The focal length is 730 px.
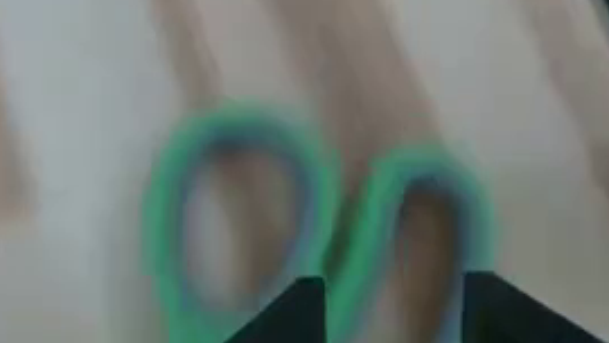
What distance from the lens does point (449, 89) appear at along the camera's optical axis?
0.555 feet

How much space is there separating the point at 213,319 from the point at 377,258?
0.035 m

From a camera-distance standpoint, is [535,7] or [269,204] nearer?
[269,204]

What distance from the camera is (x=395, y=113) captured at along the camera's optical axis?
16.6 centimetres

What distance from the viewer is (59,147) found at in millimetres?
153

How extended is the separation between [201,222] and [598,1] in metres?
0.113

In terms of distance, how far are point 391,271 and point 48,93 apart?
3.18 inches

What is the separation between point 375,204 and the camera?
148 millimetres

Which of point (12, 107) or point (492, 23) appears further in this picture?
point (492, 23)

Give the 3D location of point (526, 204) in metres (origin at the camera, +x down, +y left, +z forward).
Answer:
(0.008, -0.051, 0.165)

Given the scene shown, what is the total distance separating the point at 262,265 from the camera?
15.1 cm

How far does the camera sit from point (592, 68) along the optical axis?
176mm

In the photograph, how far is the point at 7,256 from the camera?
14.6 centimetres

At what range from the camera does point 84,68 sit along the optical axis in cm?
15.8

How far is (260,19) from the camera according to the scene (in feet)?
0.546

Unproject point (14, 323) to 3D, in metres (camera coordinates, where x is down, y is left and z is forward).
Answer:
(0.030, 0.056, 0.143)

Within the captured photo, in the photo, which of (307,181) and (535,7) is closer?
(307,181)

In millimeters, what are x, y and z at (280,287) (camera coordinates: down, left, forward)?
(23, 5, 147)

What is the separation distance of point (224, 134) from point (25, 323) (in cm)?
5.4

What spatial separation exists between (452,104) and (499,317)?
0.087 m

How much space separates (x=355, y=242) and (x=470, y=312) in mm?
50
